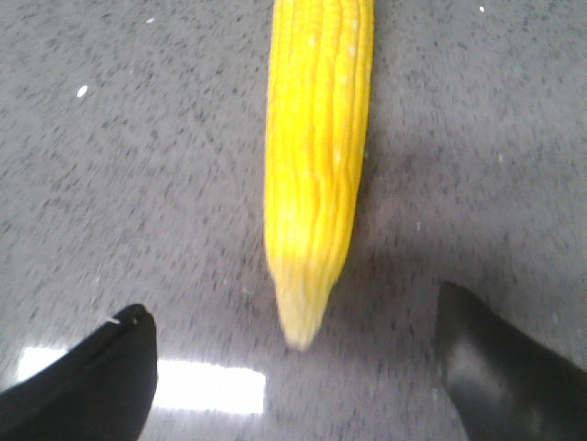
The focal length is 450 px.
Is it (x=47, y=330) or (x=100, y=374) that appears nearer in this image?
(x=100, y=374)

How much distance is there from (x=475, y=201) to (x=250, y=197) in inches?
4.79

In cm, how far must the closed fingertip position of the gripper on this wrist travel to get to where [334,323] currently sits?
12.1

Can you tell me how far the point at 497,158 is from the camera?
25.0cm

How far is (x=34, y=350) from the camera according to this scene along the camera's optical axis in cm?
22.8

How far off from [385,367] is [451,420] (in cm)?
4.0

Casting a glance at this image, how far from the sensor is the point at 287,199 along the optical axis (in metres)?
0.203

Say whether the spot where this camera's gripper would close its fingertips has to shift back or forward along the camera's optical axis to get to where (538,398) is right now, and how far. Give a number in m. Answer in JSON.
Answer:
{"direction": "back", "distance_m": 0.043}

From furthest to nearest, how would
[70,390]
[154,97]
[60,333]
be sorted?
[154,97] → [60,333] → [70,390]

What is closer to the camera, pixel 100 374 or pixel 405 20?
pixel 100 374

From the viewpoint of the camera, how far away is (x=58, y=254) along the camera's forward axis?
23.7 cm

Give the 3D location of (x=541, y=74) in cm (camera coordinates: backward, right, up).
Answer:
(-25.9, 14.3, 7.7)

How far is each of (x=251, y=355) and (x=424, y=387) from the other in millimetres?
88

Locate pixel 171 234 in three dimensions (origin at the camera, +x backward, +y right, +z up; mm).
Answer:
(-239, -63, -13)

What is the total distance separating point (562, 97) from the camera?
0.257 m

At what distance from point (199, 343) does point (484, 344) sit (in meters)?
0.167

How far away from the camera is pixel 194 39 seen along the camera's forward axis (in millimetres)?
259

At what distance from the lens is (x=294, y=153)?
20.4 centimetres

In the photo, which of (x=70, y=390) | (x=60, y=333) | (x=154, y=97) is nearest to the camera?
(x=70, y=390)

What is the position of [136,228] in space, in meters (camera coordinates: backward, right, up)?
(-0.240, -0.082, -0.010)

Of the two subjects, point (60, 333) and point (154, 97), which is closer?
point (60, 333)

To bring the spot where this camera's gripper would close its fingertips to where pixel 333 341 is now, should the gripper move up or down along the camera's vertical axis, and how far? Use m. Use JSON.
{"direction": "down", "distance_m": 0.035}

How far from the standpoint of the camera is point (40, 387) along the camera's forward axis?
0.077 m

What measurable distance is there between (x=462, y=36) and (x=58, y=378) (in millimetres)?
264

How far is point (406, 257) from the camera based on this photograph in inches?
9.43

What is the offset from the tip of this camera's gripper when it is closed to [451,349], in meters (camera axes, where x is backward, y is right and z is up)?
(0.008, 0.036, -0.001)
